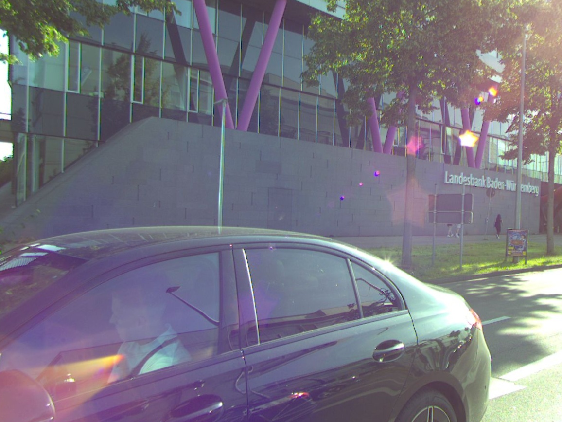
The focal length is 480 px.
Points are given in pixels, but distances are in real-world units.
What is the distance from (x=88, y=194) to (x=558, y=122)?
19.2 meters

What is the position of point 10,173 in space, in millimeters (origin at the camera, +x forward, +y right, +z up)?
(19536, -10655, 1415)

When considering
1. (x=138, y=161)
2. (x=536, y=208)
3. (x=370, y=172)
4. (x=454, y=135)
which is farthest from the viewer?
(x=536, y=208)

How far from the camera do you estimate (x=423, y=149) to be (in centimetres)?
3406

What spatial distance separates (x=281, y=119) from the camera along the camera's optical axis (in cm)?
2674

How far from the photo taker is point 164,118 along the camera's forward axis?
20.5 metres

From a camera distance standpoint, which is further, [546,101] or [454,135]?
[454,135]

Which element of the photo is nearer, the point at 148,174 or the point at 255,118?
the point at 148,174

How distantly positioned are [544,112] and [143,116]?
57.8 ft

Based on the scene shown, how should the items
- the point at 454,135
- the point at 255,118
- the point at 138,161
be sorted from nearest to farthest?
the point at 138,161
the point at 255,118
the point at 454,135

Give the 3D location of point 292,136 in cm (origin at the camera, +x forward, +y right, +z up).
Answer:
(2725, 70, 402)

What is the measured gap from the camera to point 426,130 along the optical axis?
113 feet

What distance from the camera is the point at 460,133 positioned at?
36581mm

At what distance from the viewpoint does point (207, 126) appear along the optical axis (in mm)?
21758

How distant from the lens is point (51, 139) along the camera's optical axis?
22.3m

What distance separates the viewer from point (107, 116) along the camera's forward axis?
21352 millimetres

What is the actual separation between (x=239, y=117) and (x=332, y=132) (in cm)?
782

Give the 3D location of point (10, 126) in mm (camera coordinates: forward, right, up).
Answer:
(19294, -10484, 3146)

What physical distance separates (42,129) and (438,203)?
15.7 meters

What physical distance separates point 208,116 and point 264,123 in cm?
333

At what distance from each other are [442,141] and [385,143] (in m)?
7.69

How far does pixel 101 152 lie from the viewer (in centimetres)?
1900

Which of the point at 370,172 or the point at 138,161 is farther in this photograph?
the point at 370,172
